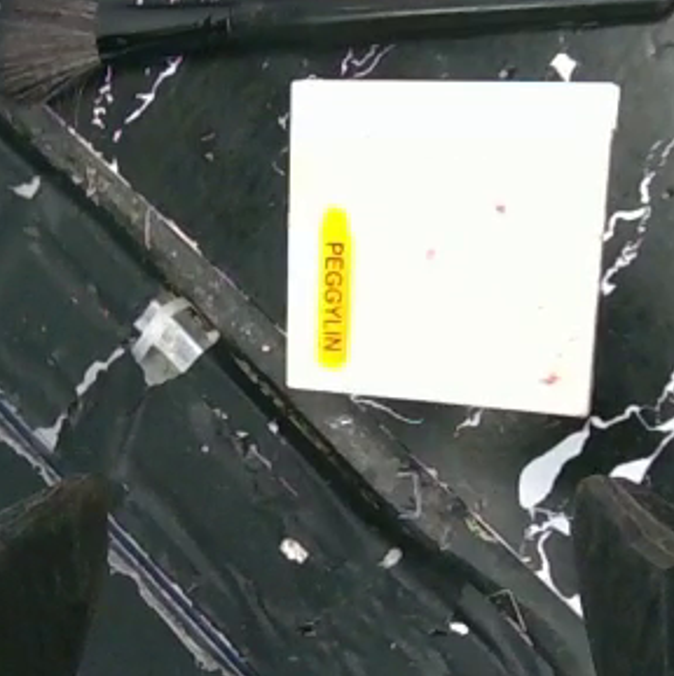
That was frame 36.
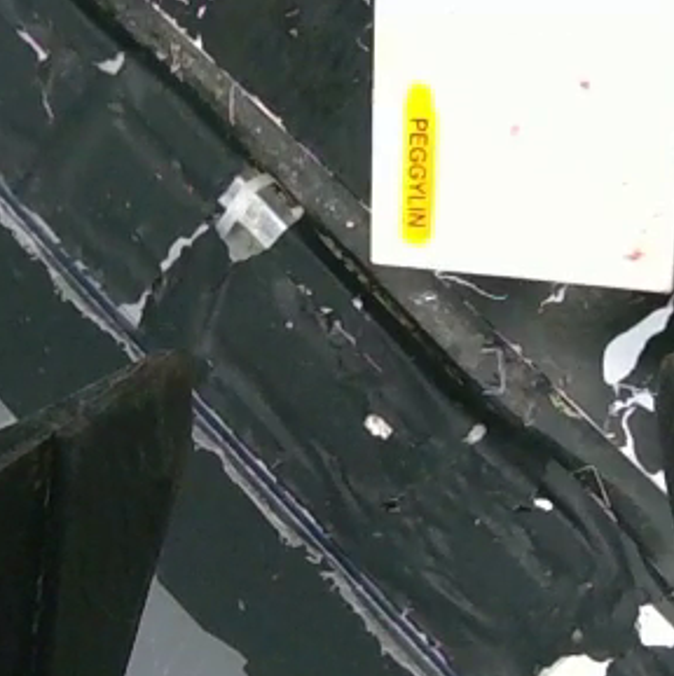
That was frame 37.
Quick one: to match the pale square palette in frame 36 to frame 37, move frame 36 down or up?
up

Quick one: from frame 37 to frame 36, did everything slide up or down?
down

